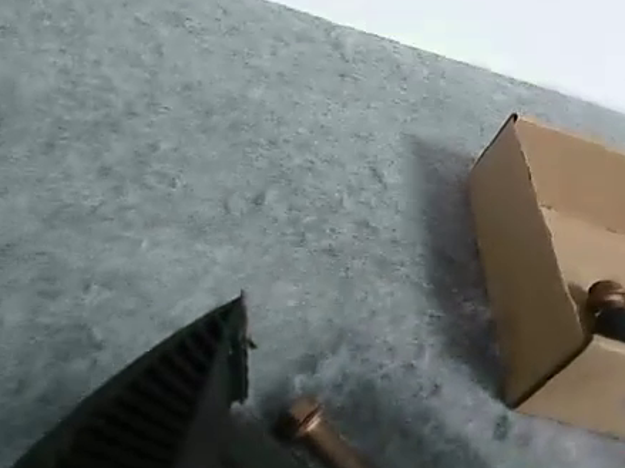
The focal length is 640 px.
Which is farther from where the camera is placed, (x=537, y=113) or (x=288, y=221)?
(x=537, y=113)

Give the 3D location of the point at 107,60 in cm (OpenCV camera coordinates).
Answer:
(-10.5, -8.9, 32.2)

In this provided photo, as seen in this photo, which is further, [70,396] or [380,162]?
[380,162]

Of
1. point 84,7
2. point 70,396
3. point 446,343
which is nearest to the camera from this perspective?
point 70,396

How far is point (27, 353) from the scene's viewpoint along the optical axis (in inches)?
7.99

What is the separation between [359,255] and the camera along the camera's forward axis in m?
0.292

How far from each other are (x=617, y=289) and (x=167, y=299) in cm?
21.3

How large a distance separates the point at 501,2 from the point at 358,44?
10.6 cm

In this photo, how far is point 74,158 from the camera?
0.268 meters

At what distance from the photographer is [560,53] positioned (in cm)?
48.1

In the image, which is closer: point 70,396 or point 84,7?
point 70,396

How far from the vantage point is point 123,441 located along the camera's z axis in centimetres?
9.1

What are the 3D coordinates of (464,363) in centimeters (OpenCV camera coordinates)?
(6.3, 5.3, 27.0)

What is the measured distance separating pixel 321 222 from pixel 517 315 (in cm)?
9.4

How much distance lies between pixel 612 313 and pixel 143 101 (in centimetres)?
24.5

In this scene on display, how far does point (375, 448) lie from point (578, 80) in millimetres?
381

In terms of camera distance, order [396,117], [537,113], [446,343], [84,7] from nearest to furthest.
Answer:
[446,343] → [84,7] → [396,117] → [537,113]

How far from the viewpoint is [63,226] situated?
0.242m

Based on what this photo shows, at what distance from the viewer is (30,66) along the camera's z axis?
0.297m

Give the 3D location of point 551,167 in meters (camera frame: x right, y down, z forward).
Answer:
(0.130, -0.037, 0.355)

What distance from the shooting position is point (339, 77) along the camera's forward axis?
1.304 ft

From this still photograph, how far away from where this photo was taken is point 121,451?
90mm

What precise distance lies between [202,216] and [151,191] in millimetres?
25
